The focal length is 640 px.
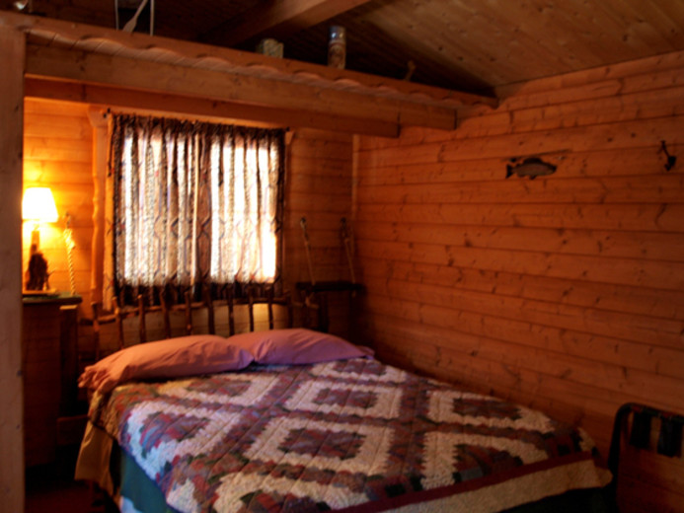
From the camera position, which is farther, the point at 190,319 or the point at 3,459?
the point at 190,319

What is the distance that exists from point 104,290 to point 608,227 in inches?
122

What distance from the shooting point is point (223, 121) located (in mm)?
4628

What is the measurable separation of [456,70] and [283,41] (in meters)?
1.14

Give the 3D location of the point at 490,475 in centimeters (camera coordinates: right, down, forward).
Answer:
(59, 87, 255)

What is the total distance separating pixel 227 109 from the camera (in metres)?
4.39

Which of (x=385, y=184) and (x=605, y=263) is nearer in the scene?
(x=605, y=263)

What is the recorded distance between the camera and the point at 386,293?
5119 millimetres

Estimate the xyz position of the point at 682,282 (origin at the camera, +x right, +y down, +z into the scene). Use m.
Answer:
(1.67, 0.13, 3.12)

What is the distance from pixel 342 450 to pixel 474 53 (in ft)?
8.18

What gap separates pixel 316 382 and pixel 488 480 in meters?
1.42

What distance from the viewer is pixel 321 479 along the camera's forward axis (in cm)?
236

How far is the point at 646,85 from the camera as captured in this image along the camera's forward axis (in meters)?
3.31

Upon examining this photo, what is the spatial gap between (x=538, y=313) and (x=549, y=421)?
925 millimetres

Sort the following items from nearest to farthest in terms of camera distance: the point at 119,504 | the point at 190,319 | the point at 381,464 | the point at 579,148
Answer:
the point at 381,464 → the point at 119,504 → the point at 579,148 → the point at 190,319

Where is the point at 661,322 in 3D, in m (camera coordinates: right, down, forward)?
(1.61, 0.33, 3.20)

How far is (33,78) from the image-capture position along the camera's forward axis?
144 inches

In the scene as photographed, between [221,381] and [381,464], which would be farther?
[221,381]

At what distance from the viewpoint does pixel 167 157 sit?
4385 millimetres

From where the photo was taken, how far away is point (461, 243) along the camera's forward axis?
14.4ft

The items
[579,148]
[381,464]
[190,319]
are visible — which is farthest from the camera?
[190,319]

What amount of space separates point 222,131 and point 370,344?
2.08 m

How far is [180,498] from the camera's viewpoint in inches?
93.0
